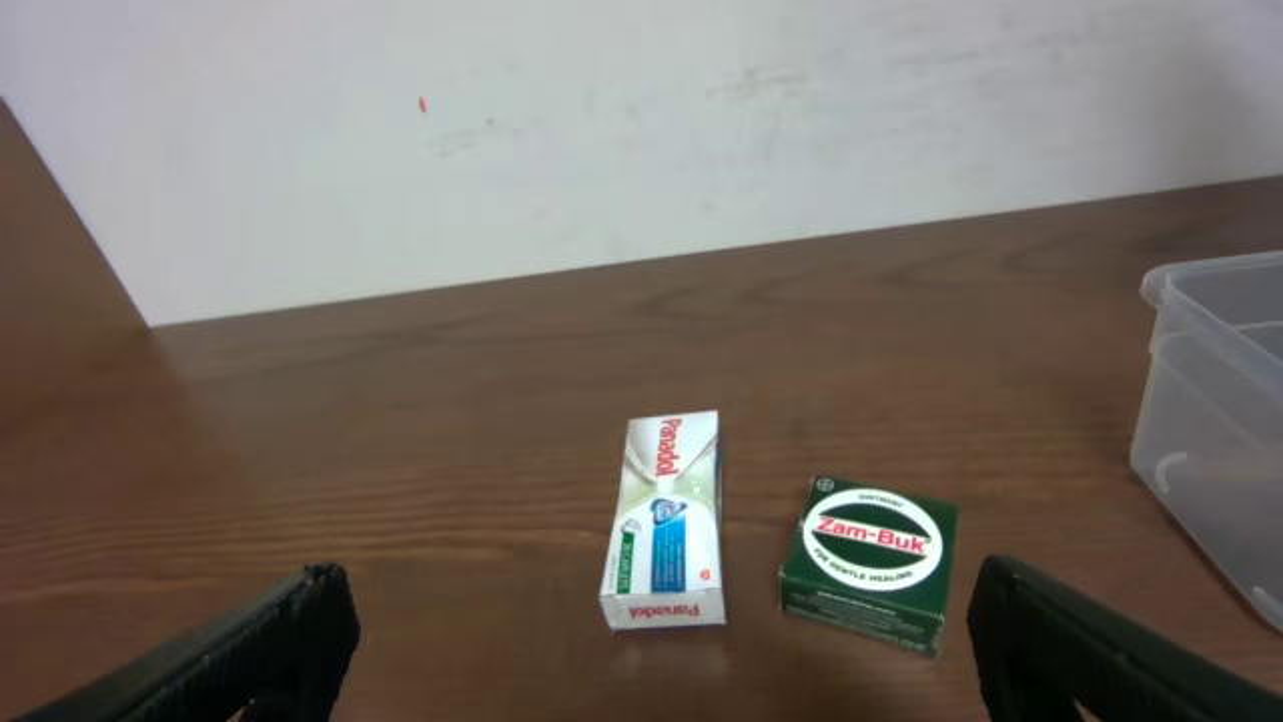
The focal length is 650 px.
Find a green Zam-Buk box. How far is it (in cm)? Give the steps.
Pixel: (867, 568)
Opposite edges: (790, 546), (948, 580)
Size in the image = √((948 − 790)² + (580 − 546)²) = 162 px
True size ≈ 6.2 cm
Distance from the camera = focal length × true size / size in the image = 650 × 6.2 / 162 = 24.9 cm
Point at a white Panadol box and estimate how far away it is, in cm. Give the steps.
Pixel: (662, 580)
Opposite edges: (614, 521), (718, 518)
Size in the image = √((718 − 614)² + (521 − 518)²) = 104 px
True size ≈ 4.7 cm
Distance from the camera = focal length × true size / size in the image = 650 × 4.7 / 104 = 29.4 cm
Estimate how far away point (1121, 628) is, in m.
0.069
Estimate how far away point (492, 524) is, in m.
0.347
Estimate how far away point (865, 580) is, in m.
0.256
